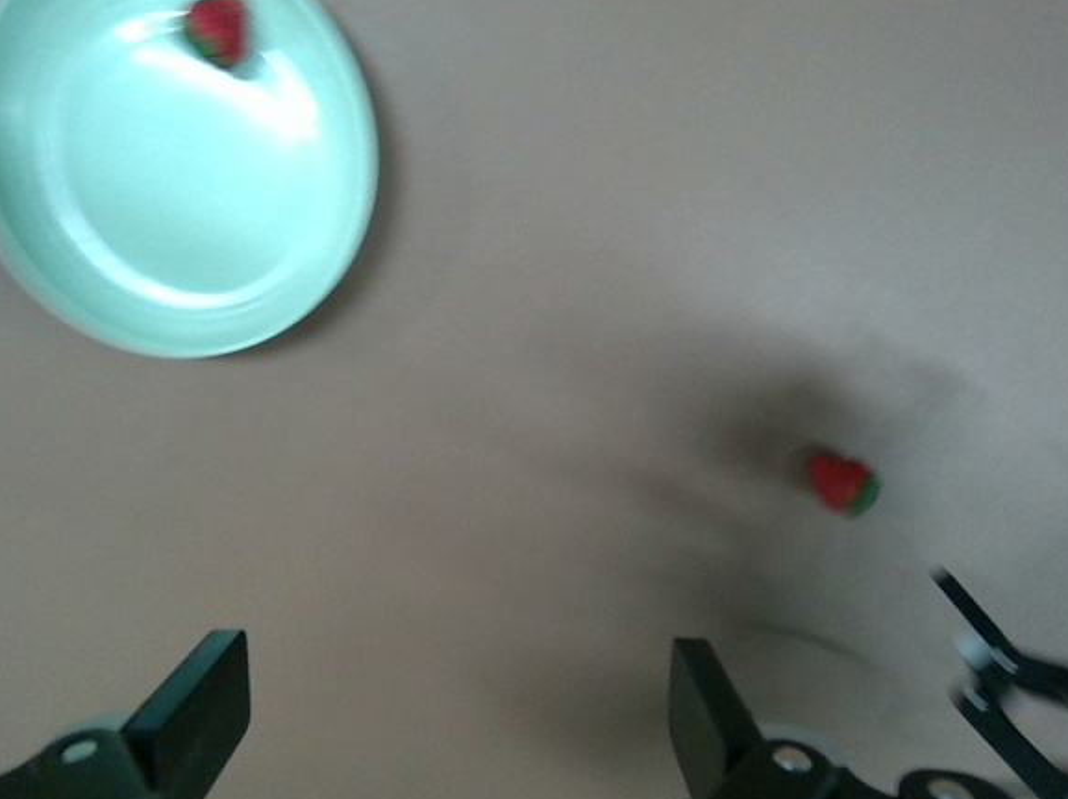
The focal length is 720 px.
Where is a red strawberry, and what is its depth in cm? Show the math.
Pixel: (217, 19)
Opposite edges: (186, 30), (247, 30)
Size in the image = 247 - 186 = 61 px
True size ≈ 2.7 cm
Depth = focal length · true size / size in the image = 720 · 2.7 / 61 = 31.9 cm
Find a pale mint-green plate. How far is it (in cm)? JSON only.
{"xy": [176, 202], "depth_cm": 36.9}
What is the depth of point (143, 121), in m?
0.359
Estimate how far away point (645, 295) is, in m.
0.382
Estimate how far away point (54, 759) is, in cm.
10.2
